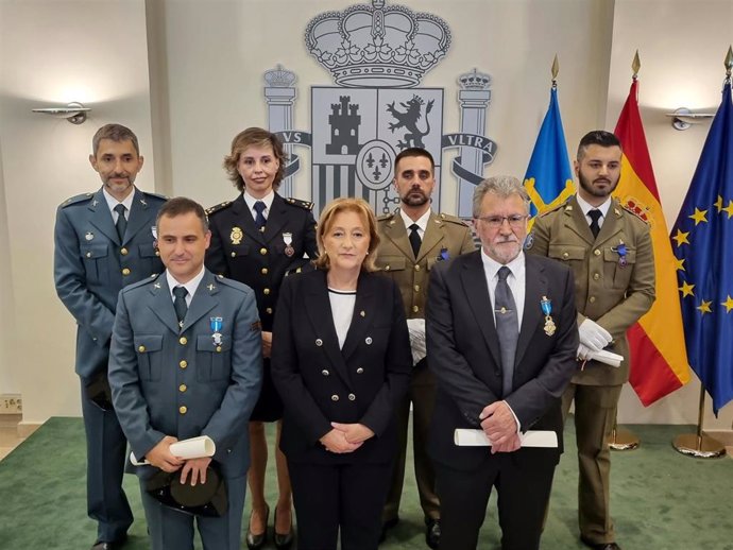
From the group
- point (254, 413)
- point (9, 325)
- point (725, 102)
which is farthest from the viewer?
point (9, 325)

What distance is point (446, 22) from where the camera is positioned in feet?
13.5

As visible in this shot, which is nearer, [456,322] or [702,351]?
[456,322]

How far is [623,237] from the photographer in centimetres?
260

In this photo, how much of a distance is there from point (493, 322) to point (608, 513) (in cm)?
132

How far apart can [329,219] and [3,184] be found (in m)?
3.13

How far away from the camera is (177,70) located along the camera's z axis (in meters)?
4.20

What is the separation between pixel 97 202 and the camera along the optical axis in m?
2.57

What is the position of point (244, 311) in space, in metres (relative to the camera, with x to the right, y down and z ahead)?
(-0.42, 0.13, 2.12)

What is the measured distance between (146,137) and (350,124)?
4.42ft

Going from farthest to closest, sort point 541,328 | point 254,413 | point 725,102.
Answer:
1. point 725,102
2. point 254,413
3. point 541,328

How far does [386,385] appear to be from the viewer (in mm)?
2160

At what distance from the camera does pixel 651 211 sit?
12.4ft

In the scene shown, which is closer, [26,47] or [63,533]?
[63,533]

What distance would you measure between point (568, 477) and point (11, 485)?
3093 mm

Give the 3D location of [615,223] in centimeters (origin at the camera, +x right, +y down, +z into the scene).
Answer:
(106, -22, 262)

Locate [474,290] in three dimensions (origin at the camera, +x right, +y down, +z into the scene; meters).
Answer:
(0.37, 0.05, 2.10)

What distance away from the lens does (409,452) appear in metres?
3.88

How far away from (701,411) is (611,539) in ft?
5.10

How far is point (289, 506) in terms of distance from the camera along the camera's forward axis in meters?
2.76

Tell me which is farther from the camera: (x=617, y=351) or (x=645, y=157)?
(x=645, y=157)

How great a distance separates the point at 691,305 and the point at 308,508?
9.21ft

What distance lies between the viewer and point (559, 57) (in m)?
4.18
